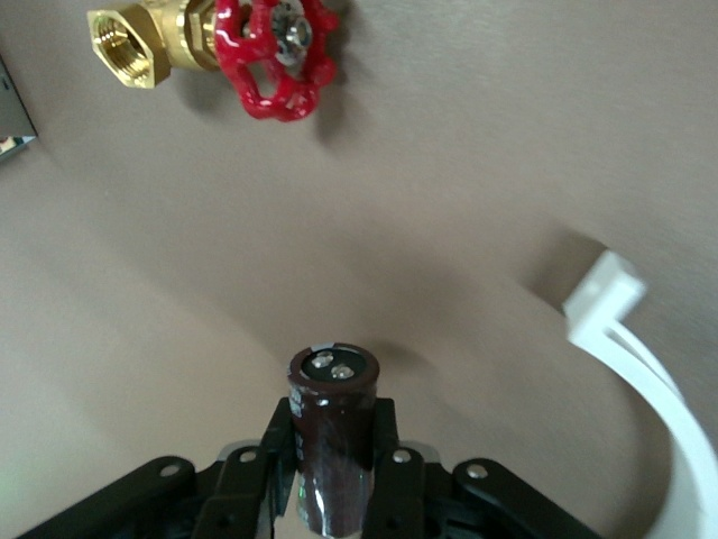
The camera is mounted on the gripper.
<question>Estimate the camera's range to the surface at <682, 352>.</question>
<answer>The surface at <682, 352> sits about 0.145 meters away.</answer>
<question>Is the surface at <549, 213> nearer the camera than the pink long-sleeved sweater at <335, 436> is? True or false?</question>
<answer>I can't find the pink long-sleeved sweater in this picture.</answer>
<question>Point to a red-handled brass valve, then give the depth in metres.</question>
<answer><223, 48>, 0.113 meters</answer>
